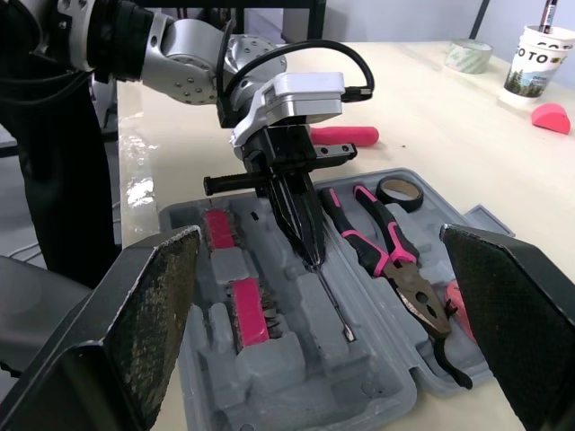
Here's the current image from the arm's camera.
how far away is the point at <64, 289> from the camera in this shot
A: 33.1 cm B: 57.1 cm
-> A: 33.1 cm
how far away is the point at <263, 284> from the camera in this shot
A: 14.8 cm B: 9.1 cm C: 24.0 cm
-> C: 24.0 cm
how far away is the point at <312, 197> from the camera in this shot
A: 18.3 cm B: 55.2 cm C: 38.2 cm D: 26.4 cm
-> D: 26.4 cm
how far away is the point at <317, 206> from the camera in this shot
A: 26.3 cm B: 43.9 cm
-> A: 26.3 cm
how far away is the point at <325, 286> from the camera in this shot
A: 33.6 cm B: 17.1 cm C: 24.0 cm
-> C: 24.0 cm
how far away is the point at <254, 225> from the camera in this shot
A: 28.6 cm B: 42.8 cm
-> A: 28.6 cm
